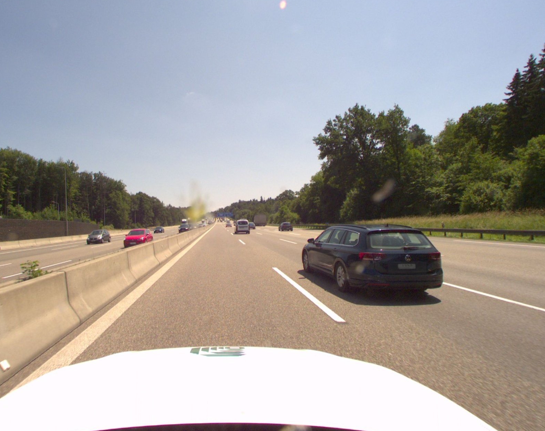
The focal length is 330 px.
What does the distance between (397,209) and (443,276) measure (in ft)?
206

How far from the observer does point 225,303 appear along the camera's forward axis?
612cm

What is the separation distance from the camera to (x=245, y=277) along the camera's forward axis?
906 centimetres

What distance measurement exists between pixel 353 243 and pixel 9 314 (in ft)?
20.3

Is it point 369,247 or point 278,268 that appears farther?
point 278,268

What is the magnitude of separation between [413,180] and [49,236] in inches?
2361

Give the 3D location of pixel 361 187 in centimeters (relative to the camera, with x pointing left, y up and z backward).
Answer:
(-1786, 583, -7527)

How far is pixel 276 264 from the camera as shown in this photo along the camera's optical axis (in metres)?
11.8

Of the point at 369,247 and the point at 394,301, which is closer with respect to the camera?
the point at 394,301

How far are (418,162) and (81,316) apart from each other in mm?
64660

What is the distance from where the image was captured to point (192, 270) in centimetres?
1008

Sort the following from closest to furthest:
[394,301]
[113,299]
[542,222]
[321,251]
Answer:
[394,301], [113,299], [321,251], [542,222]

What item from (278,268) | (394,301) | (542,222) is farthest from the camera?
(542,222)

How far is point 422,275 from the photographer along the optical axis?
5494mm

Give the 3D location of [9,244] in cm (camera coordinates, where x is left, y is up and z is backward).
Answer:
(2878, -310, -3194)

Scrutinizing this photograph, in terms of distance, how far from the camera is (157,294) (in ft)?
22.3

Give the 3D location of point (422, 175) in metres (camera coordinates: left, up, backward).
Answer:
(-23.77, 6.39, -60.50)

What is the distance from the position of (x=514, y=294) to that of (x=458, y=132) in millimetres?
76071

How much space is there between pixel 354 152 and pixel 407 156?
858cm

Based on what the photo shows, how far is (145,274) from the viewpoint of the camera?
9.04m

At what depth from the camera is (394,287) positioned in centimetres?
557

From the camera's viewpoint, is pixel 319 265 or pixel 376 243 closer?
pixel 376 243

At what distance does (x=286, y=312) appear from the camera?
5695 millimetres
